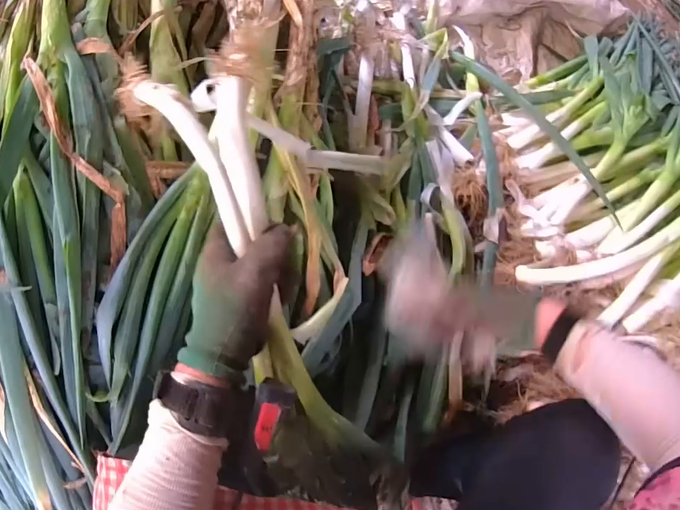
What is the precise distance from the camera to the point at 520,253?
65.2cm

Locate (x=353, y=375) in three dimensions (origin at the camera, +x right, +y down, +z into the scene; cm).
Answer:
(2.1, 17.0, 60.0)

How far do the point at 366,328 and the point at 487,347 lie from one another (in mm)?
187

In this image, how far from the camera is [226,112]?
351 mm

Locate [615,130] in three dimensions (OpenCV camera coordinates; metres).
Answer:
(0.551, -0.257, 0.712)

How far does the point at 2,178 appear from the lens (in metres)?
0.322

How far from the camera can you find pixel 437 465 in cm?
64.7

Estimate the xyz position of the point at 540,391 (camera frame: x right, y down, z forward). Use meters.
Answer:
(0.308, 0.196, 0.581)

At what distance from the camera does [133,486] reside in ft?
0.826

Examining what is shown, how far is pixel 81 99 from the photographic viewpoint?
0.350 meters

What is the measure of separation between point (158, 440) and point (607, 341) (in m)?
0.385

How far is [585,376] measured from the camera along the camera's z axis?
1.152 feet

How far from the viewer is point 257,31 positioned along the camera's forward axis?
0.467m

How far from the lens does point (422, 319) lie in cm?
48.7

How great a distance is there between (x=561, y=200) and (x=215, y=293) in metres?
0.625
